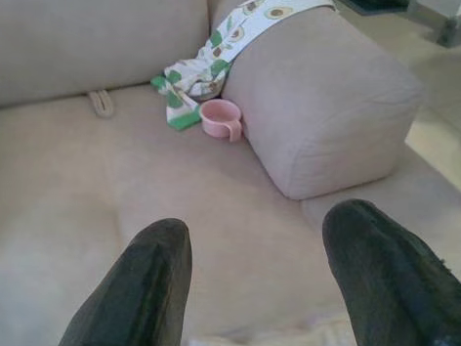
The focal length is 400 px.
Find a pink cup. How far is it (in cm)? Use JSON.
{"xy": [219, 114], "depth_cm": 75.0}
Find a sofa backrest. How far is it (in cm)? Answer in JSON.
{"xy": [94, 20], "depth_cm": 79.9}
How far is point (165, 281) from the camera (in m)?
0.07
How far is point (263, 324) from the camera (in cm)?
50.6
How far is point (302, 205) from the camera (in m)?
0.64
